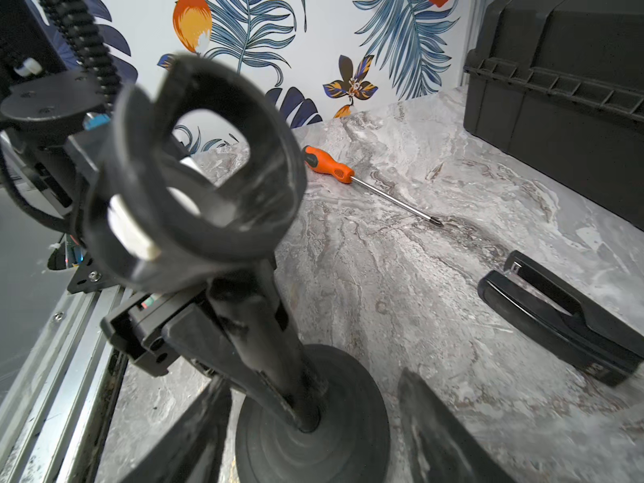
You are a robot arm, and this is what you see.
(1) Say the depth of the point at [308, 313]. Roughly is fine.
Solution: About 27 cm.
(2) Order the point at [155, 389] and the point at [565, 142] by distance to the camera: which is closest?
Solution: I'd say the point at [155, 389].
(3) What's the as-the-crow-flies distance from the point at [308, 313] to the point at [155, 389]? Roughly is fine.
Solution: About 15 cm, straight-line.
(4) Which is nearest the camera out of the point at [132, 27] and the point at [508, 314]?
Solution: That would be the point at [508, 314].
